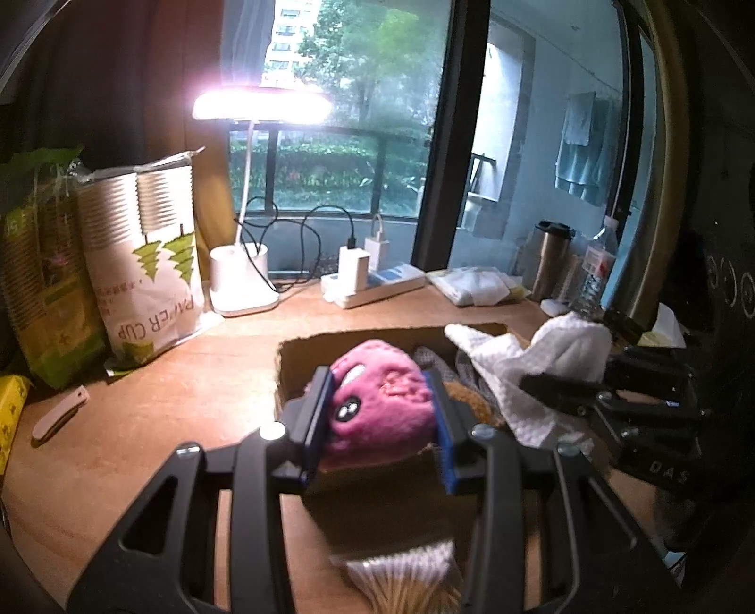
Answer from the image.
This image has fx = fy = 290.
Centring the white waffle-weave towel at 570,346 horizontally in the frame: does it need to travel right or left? Left
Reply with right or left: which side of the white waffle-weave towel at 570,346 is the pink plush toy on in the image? Left
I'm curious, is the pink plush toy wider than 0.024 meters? Yes
